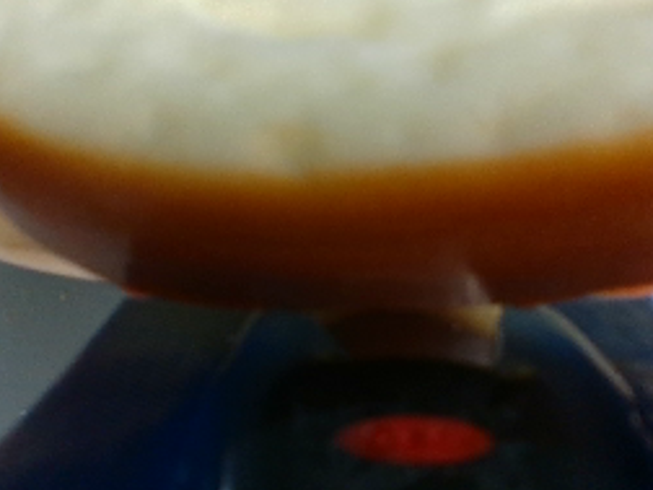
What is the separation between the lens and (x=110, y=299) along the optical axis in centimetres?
12.5

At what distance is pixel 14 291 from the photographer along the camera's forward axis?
127mm

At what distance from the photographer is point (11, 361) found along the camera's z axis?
0.12m

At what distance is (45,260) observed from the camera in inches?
4.60

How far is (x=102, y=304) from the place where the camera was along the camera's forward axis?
0.411 feet

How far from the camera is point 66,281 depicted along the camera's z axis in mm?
126
